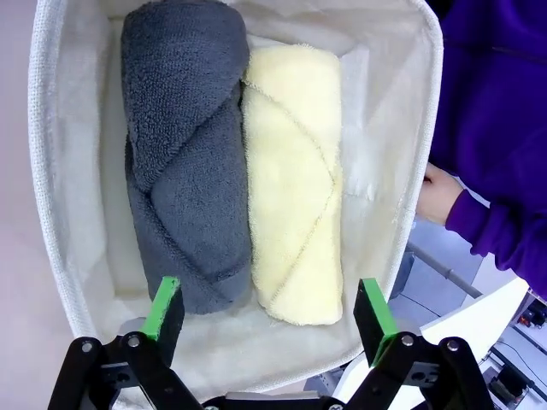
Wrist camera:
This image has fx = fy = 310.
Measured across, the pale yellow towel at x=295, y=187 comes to 0.073 m.
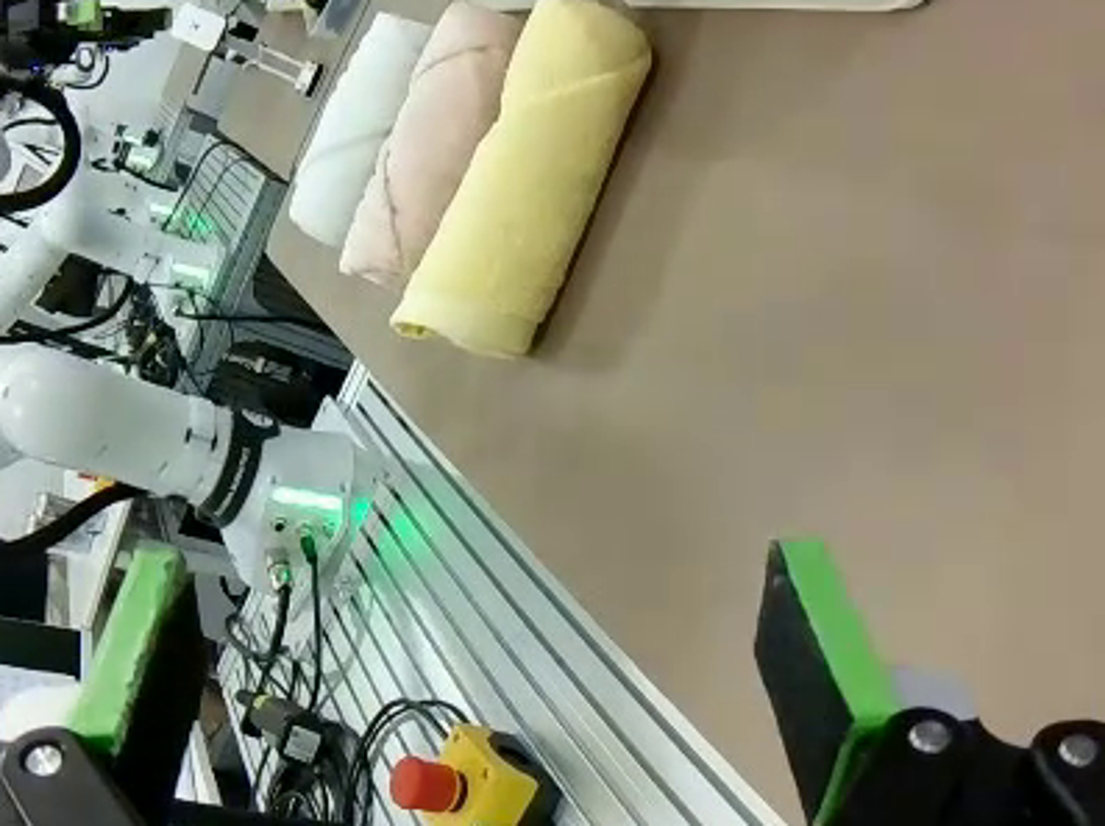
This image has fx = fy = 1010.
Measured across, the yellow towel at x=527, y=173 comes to 0.077 m.
